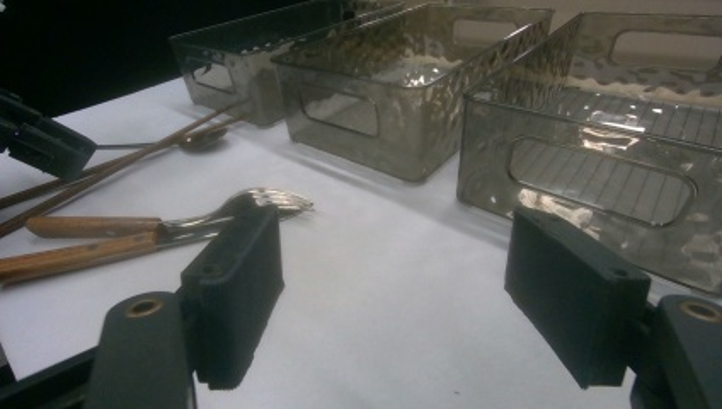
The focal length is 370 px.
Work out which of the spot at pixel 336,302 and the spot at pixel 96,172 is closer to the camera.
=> spot at pixel 336,302
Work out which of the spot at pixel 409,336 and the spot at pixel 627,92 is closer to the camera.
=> spot at pixel 409,336
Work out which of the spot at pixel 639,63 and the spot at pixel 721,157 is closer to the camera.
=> spot at pixel 721,157
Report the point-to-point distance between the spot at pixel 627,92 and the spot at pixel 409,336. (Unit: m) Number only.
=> 0.364
